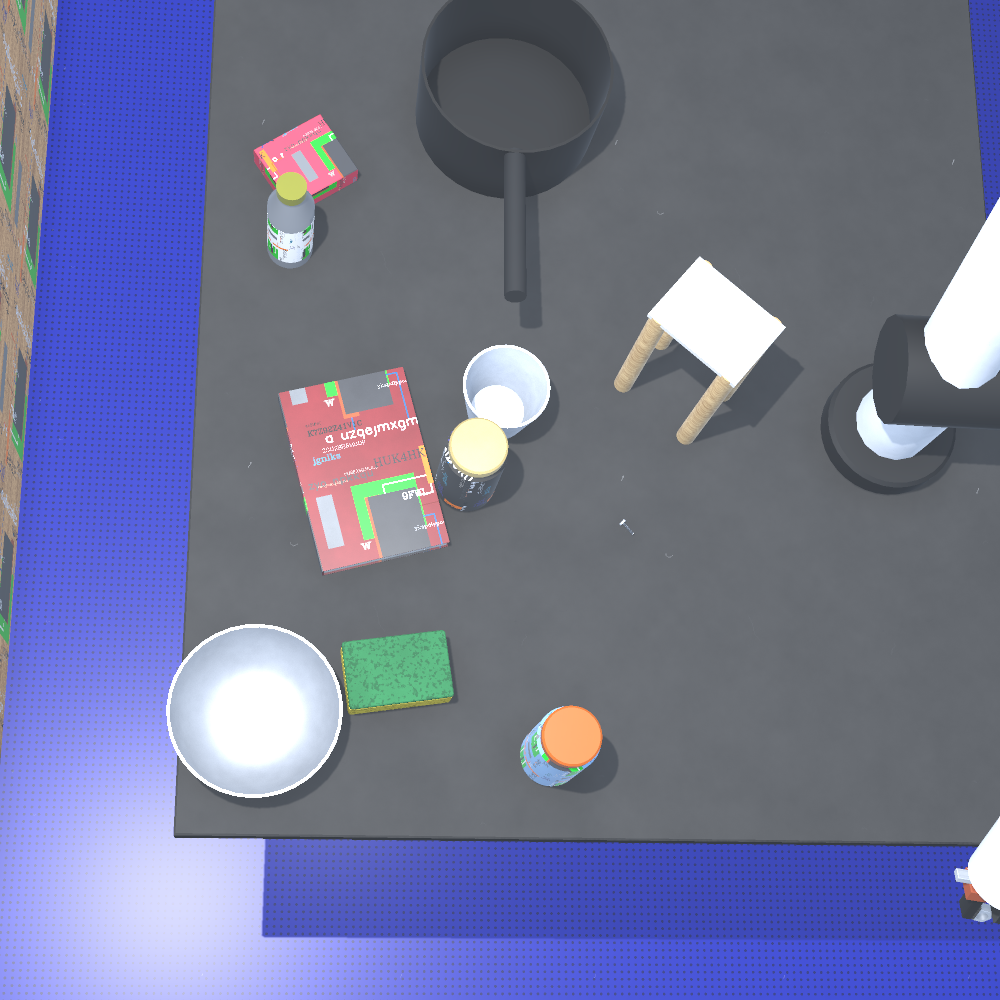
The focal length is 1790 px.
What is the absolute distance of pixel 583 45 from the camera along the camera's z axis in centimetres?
191.8

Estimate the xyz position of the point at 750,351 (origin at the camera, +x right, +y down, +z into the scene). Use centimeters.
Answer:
(23.7, -14.1, 170.1)

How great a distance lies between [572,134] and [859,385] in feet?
1.36

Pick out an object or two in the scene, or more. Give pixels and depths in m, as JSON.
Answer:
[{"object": "cup", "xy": [506, 387], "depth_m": 1.867}, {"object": "sponge", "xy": [396, 672], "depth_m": 1.738}]

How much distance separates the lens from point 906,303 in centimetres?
195.5

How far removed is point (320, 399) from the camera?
182.3 centimetres

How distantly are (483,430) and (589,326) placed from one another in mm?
246

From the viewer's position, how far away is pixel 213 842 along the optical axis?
2.58m

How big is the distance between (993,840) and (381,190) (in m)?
0.92

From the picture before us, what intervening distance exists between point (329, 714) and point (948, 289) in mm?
701

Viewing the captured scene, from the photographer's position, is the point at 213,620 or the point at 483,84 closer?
the point at 213,620

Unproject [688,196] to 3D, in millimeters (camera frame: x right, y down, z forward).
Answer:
(206, -331, 1957)

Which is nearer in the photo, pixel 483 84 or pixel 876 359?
pixel 876 359

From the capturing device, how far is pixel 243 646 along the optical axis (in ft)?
5.69

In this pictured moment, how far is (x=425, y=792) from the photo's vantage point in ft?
5.73

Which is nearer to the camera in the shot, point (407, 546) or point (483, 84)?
point (407, 546)

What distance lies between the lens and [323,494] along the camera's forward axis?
1.80 meters

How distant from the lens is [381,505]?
1801mm
